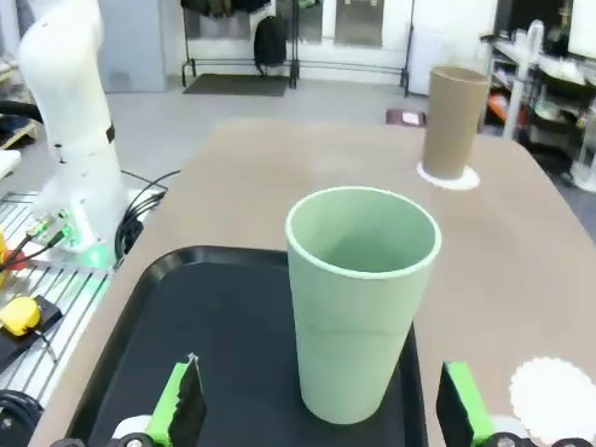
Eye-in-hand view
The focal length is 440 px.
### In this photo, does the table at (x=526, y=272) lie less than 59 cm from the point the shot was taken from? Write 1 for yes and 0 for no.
1

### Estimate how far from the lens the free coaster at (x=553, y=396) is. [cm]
The distance from the camera to the free coaster at (x=553, y=396) comes out to 31.5 cm.

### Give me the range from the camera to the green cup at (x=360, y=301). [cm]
The camera sees the green cup at (x=360, y=301) at a depth of 21.5 cm.

